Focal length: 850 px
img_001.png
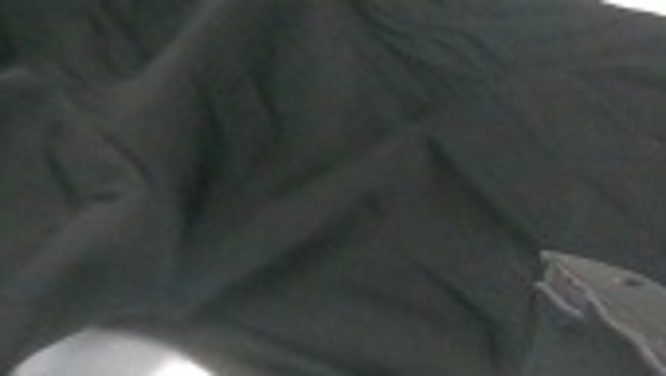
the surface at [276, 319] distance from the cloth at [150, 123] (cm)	5.0
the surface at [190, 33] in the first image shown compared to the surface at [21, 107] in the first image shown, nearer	surface at [21, 107] in the first image shown
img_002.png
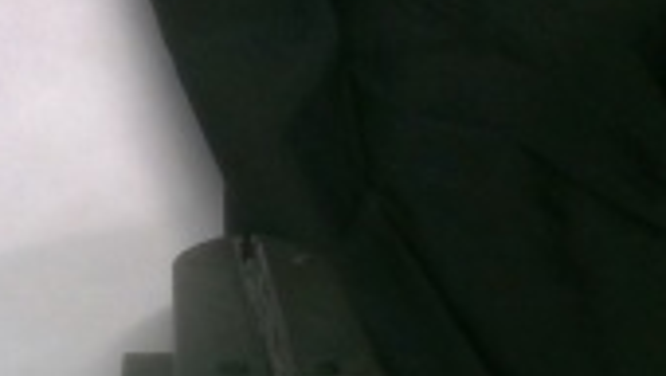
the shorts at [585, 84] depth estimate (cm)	15.9
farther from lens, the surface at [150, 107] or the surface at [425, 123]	surface at [425, 123]
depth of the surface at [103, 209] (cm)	9.4
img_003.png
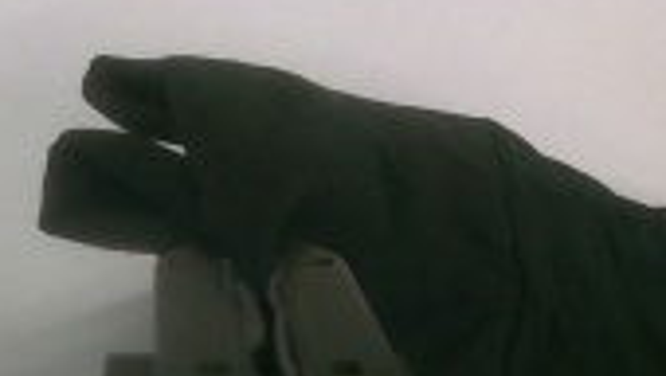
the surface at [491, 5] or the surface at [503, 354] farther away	surface at [491, 5]
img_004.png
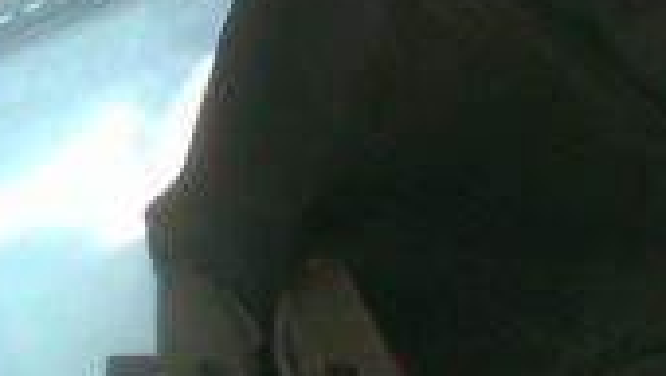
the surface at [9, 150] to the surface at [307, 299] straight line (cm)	31.4
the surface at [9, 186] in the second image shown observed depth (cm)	10.4
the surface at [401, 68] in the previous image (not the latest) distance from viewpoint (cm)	28.3
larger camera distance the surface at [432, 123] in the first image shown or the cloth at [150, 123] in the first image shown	surface at [432, 123] in the first image shown
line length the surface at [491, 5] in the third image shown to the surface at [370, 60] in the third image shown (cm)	5.7
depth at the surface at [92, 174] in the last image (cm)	38.5
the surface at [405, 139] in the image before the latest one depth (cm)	24.3
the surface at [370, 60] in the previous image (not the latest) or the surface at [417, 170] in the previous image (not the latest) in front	surface at [417, 170] in the previous image (not the latest)
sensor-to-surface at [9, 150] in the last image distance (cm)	38.0
